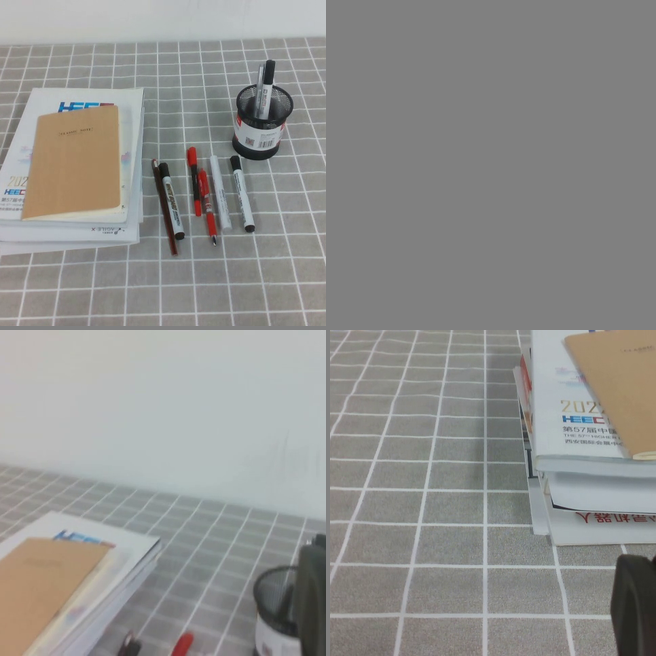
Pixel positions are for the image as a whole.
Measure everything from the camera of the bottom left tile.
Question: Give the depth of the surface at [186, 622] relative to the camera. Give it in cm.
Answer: It's about 51.3 centimetres away.

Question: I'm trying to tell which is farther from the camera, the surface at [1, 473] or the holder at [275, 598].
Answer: The surface at [1, 473].

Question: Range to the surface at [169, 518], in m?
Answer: It's about 0.744 metres away.

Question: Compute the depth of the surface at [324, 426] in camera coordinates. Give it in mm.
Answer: Looks like 626 millimetres.

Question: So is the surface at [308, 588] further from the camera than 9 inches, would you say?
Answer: nope

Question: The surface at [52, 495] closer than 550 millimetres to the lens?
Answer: nope

